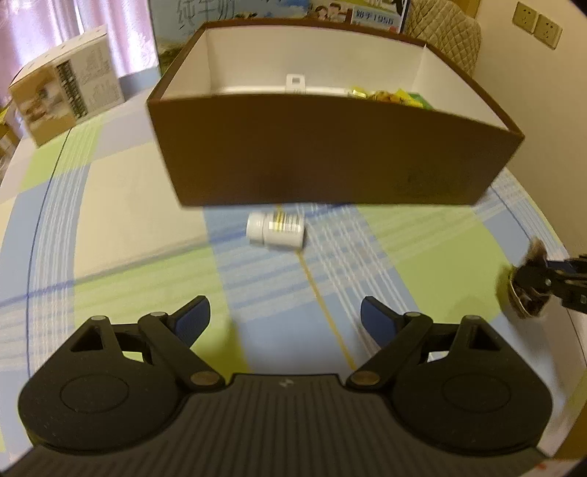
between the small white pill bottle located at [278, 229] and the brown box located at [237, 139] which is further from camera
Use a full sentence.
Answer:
Of the two, the small white pill bottle located at [278, 229] and the brown box located at [237, 139], the farther is the small white pill bottle.
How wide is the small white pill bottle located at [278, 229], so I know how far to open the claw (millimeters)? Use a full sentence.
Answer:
The breadth of the small white pill bottle located at [278, 229] is about 28 mm.
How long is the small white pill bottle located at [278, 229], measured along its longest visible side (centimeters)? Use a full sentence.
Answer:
Lengthwise, the small white pill bottle located at [278, 229] comes in at around 4.7 cm.
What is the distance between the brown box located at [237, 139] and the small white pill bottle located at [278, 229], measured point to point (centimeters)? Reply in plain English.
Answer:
Straight-line distance, the brown box located at [237, 139] to the small white pill bottle located at [278, 229]: 7.8 cm.
